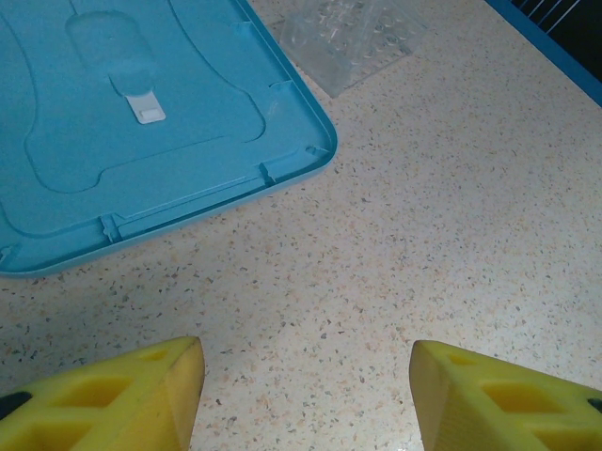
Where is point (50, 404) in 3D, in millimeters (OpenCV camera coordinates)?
(-42, 30, 60)

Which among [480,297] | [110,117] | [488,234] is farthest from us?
[488,234]

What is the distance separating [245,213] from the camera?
9.87 inches

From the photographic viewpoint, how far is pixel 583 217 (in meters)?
0.347

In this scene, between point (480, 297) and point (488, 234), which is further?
point (488, 234)

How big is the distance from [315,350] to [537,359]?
16.8 centimetres

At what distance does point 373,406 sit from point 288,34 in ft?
1.033

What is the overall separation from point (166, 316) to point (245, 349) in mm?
49

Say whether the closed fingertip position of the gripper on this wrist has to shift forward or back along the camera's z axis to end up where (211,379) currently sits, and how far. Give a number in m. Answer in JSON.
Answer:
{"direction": "forward", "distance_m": 0.106}

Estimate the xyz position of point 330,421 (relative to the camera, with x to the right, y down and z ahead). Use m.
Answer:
(0.017, 0.111, 0.206)

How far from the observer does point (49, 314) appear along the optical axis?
7.53 inches

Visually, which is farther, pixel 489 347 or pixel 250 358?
pixel 489 347

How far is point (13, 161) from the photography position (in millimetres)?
216

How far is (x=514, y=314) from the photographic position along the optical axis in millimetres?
273

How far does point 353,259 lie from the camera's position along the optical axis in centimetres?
25.8

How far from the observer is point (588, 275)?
0.313m

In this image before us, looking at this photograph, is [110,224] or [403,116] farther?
[403,116]

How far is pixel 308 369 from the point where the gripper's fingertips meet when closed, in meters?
0.133

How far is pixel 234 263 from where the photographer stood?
233mm

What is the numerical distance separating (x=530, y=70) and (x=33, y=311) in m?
0.550

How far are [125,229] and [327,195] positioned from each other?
0.460ft

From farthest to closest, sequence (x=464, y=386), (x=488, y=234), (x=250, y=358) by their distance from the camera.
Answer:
(x=488, y=234) > (x=250, y=358) > (x=464, y=386)

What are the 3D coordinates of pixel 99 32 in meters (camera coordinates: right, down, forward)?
(-0.155, -0.149, 0.279)

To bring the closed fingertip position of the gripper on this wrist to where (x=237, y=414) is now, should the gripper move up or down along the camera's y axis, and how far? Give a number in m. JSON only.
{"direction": "down", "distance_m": 0.067}

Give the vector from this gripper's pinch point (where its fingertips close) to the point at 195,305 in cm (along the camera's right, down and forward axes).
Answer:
(-6.3, 1.3, 12.1)

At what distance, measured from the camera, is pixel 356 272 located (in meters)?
0.253

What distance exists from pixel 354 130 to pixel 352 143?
0.015 m
